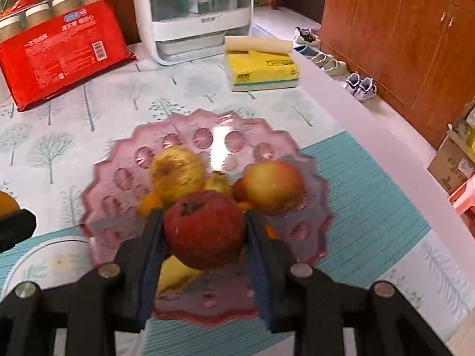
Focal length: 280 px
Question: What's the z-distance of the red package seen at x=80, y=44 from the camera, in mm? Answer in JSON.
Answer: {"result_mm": 543}

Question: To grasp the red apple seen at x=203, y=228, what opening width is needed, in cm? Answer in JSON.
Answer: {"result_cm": 3.1}

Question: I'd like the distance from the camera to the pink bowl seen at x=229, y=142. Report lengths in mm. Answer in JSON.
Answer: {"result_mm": 393}

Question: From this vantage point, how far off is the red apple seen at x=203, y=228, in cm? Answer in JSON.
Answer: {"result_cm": 10.1}

